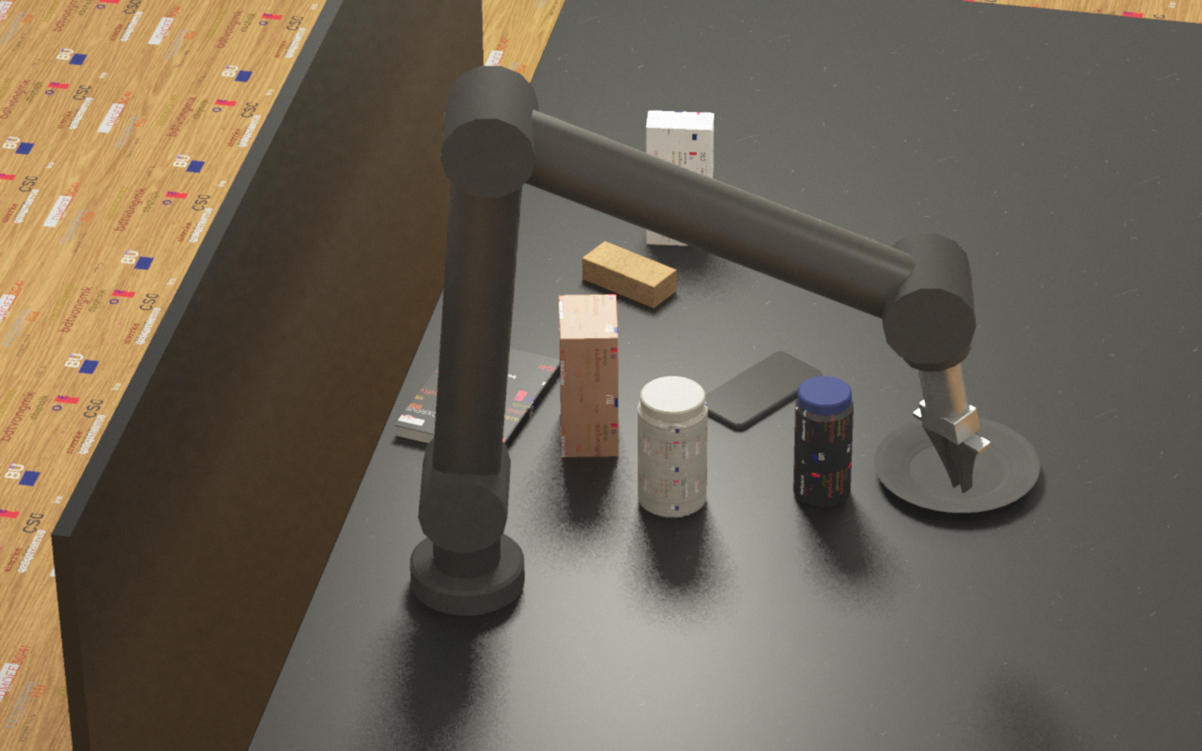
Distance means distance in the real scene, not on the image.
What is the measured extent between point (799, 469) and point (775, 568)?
133mm

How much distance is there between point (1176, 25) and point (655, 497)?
131.1 cm

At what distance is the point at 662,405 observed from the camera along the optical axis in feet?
15.499

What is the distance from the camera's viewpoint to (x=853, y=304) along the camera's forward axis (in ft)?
14.515

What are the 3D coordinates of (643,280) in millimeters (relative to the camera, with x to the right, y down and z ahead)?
(52, -116, 5141)

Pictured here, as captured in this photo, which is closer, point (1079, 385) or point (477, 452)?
point (477, 452)

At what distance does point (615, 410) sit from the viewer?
485.9 cm

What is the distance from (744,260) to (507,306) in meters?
0.262

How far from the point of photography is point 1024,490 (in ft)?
15.794

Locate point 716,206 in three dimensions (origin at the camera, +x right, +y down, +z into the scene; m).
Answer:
(0.119, -0.175, 4.371)

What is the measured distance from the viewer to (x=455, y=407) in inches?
178.17

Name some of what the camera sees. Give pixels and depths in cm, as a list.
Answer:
- box (589, 375): 483.1 cm

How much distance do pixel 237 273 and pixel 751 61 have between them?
1091mm

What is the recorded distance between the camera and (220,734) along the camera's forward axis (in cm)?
493.5

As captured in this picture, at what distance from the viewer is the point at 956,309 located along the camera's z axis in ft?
14.415

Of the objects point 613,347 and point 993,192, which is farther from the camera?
point 993,192

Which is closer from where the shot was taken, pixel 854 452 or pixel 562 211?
pixel 854 452

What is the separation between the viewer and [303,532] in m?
5.233
